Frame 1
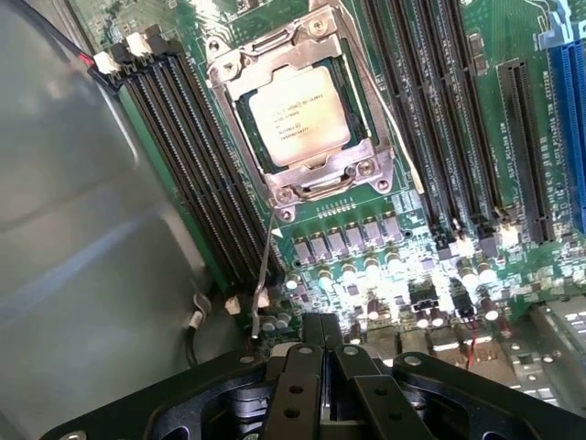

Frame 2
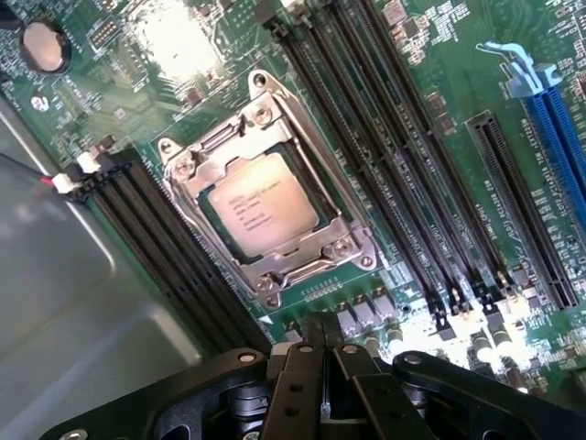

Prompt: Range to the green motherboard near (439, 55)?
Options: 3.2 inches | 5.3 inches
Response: 5.3 inches

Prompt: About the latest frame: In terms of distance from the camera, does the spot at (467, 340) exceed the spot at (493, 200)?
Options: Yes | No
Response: Yes

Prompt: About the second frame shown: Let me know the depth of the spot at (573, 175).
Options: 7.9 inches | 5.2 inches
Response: 5.2 inches

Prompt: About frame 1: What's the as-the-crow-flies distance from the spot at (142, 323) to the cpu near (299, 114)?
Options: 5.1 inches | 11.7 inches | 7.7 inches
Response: 5.1 inches

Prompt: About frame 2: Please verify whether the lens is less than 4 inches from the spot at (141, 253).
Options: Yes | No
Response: No

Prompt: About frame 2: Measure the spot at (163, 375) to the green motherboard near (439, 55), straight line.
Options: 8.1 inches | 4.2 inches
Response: 8.1 inches

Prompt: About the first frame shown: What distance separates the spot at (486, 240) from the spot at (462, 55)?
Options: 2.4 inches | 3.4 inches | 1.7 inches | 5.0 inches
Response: 3.4 inches

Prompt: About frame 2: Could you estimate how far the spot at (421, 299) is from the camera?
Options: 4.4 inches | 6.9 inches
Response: 6.9 inches

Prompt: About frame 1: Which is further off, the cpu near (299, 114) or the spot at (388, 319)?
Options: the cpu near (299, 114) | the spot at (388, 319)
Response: the spot at (388, 319)

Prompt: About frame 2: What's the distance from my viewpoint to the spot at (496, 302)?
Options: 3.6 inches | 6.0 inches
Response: 6.0 inches

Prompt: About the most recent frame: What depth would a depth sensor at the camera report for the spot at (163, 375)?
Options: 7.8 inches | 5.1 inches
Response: 7.8 inches

